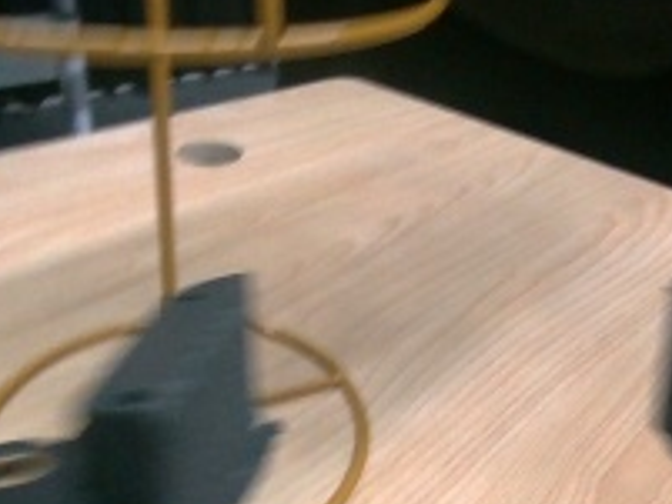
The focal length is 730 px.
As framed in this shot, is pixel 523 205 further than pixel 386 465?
Yes

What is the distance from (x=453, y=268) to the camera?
44.5cm

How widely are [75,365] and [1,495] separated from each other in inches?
11.72

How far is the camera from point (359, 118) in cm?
68.0

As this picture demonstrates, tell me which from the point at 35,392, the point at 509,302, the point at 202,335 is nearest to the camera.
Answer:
the point at 202,335

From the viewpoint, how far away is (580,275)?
44.6 centimetres

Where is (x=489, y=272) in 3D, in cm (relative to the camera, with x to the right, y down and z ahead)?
(9.6, 1.3, 44.5)

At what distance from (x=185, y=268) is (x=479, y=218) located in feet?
0.686

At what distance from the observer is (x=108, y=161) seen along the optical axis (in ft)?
1.817

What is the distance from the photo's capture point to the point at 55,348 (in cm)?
35.2

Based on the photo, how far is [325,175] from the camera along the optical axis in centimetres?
56.1

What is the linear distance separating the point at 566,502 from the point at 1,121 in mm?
2229

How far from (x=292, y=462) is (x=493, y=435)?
90 millimetres

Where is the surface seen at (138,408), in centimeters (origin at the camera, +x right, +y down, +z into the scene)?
(-1.8, 1.5, 6.9)

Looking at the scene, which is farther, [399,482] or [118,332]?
[118,332]

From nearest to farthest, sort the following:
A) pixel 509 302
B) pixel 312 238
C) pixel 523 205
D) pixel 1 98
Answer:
pixel 509 302
pixel 312 238
pixel 523 205
pixel 1 98

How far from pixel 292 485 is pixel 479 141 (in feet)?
1.437

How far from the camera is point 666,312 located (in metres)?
0.413

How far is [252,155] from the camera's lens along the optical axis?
1.922ft

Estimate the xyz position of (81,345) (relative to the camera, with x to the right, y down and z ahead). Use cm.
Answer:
(-12.1, 4.6, 35.6)

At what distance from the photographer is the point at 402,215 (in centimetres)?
50.7

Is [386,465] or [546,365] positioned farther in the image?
[546,365]

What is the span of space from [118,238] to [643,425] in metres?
0.317
